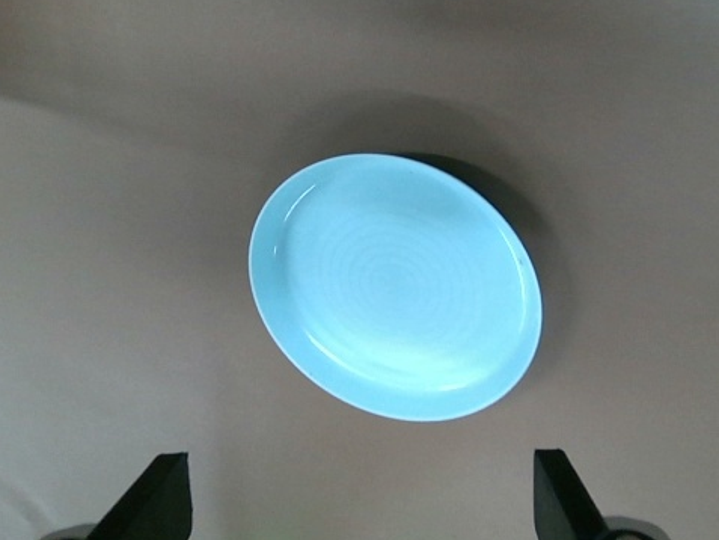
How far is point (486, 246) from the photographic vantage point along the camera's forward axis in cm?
32.4

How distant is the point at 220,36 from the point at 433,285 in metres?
0.187

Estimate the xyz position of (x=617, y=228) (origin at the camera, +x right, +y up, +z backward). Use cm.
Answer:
(13.4, 2.1, -29.3)

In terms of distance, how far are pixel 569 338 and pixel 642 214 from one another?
0.087 metres

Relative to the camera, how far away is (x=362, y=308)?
0.380 m

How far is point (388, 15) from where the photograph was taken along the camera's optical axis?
0.285 m

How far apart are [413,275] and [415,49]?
0.431ft

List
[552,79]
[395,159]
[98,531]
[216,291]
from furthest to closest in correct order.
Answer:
1. [216,291]
2. [395,159]
3. [552,79]
4. [98,531]

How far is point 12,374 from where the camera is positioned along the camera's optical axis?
573 mm

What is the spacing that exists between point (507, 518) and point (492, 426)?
8.8 centimetres

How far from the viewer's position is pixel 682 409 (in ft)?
1.079

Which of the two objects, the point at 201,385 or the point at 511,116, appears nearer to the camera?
the point at 511,116

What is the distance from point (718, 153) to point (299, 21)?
218 millimetres

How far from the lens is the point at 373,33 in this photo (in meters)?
0.293

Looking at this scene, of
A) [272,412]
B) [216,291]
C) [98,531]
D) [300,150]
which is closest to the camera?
[98,531]

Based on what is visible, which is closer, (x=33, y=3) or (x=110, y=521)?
(x=110, y=521)

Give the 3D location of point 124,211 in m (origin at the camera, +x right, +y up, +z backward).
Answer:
(-0.164, 0.041, -0.418)

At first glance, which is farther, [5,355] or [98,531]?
[5,355]

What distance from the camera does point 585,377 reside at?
13.53 inches

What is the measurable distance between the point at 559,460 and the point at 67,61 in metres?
0.375

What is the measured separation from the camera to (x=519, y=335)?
33.9 cm

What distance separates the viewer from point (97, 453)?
1.928ft

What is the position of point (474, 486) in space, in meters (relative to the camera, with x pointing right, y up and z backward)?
(0.083, -0.157, -0.423)
